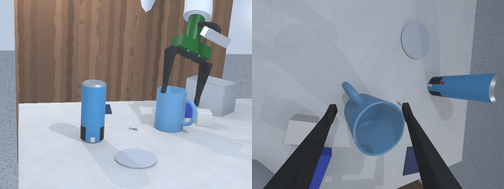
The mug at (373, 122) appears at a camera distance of 24 centimeters.
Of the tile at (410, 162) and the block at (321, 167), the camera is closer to the block.
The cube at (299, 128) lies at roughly 17 centimeters from the camera.
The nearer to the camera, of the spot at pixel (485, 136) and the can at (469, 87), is the can at (469, 87).
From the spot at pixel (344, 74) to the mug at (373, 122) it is 12 centimeters.
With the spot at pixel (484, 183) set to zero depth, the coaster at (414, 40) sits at -156 centimeters.
